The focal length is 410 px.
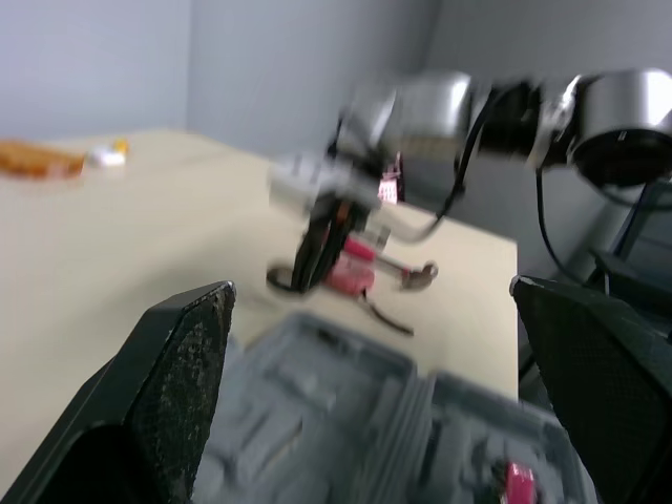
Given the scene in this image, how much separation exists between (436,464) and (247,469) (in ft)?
0.379

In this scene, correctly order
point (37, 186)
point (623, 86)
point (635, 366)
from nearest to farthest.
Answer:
point (635, 366) → point (623, 86) → point (37, 186)

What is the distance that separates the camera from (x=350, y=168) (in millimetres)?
330

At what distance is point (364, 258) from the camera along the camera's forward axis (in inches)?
20.39

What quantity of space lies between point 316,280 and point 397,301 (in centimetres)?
11.2

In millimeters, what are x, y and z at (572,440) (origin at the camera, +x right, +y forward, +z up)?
(45, 79, -36)

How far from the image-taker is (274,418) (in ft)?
0.858

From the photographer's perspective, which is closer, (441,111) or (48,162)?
(441,111)

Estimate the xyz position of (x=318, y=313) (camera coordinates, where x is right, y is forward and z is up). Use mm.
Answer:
(-20, 389, -55)

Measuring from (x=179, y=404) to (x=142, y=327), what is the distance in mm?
15

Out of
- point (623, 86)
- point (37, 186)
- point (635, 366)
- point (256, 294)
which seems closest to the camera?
point (635, 366)

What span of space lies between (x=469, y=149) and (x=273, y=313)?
216 mm

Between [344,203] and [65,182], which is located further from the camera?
[65,182]

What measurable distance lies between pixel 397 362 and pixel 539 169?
0.613ft

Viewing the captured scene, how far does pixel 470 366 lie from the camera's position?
0.368m

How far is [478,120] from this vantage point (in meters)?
0.308

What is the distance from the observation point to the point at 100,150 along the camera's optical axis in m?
0.633

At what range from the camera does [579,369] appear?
3.02 inches

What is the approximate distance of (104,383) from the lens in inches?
2.33

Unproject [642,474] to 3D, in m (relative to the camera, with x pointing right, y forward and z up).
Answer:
(0.045, 0.061, -0.033)

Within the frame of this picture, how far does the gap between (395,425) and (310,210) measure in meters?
0.162

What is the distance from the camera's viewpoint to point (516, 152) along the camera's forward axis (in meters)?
0.313

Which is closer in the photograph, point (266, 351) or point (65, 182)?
point (266, 351)
